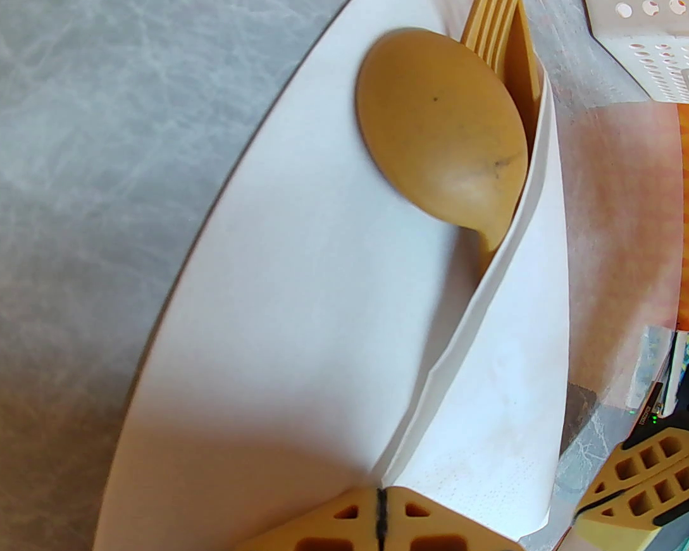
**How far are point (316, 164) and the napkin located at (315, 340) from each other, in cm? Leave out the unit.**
3.1

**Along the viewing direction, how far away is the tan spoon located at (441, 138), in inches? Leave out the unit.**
2.8

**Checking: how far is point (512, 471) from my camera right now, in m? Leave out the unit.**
0.121

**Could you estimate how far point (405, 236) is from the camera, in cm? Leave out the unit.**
8.9

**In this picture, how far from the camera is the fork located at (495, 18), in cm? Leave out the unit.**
8.1

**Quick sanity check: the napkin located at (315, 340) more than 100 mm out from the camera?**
no

